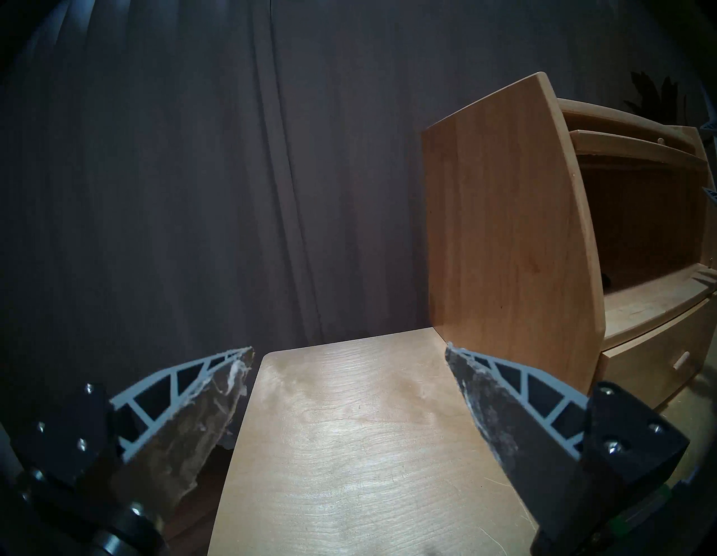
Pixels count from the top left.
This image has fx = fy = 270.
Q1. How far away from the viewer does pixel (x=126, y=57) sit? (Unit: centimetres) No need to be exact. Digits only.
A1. 75

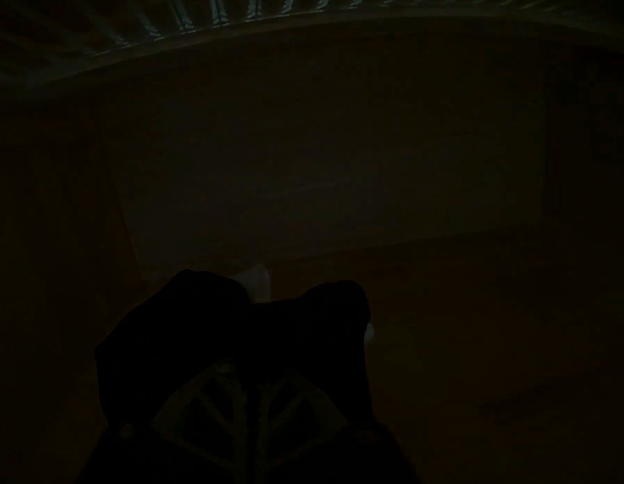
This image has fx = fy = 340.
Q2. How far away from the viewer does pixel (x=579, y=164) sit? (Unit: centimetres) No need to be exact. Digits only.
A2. 27

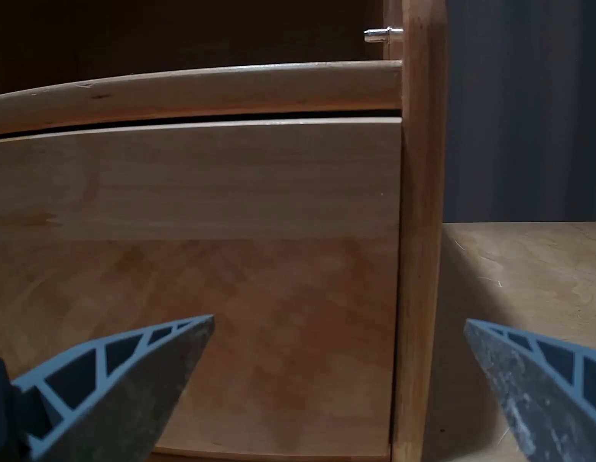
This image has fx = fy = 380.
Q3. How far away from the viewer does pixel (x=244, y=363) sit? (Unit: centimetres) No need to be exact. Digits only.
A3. 15

